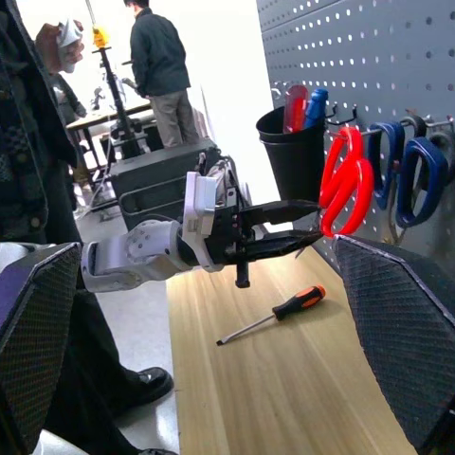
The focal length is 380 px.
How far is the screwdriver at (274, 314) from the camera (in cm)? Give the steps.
Actual size ≈ 17.9 cm
Edge pixels: (217, 343), (324, 290)
Size in pixels = √((324 − 217)² + (343 − 290)²) = 119 px
Distance = focal length × actual size / size in pixels = 380 × 17.9 / 119 = 57.2 cm
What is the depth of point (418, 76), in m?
0.32
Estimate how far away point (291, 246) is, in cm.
40.5
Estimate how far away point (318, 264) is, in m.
0.64
